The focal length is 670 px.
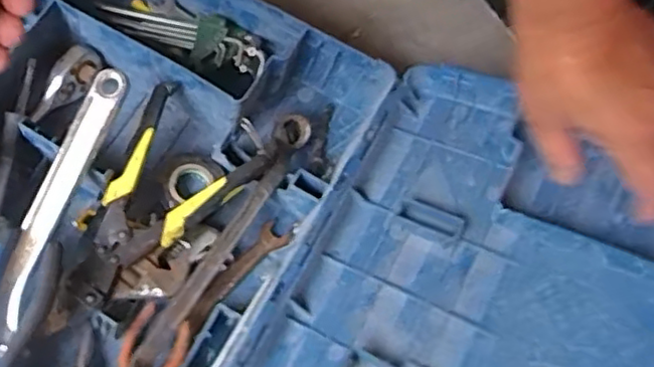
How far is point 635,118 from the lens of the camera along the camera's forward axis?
391 millimetres

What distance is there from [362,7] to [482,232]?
1.063 ft

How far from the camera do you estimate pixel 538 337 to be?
498 millimetres

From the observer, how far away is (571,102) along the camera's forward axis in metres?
0.39

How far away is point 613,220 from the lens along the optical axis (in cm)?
53.1

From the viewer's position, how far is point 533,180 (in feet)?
1.77

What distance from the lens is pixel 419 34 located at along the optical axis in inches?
29.04

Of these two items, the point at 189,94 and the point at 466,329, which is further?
the point at 189,94

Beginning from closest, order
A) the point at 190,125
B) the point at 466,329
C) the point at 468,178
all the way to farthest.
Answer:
1. the point at 466,329
2. the point at 468,178
3. the point at 190,125

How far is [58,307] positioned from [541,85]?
0.39 metres

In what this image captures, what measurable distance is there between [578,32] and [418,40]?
0.38 meters

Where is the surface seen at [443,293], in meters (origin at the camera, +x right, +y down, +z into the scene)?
(0.079, 0.077, 0.513)

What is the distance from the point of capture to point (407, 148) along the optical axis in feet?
1.90

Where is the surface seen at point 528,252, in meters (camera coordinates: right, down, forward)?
(0.138, 0.048, 0.521)

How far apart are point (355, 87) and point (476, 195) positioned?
6.62 inches

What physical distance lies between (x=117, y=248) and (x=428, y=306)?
0.24 metres

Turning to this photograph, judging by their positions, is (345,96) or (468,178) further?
(345,96)

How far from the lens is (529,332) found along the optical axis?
0.50 metres

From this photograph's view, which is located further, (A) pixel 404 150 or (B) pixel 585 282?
(A) pixel 404 150

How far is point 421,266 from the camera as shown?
1.714 feet

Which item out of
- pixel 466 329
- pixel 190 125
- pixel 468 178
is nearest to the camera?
pixel 466 329

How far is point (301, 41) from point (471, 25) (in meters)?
0.22

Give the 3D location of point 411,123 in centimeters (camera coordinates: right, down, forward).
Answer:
(6.7, -5.3, 59.1)
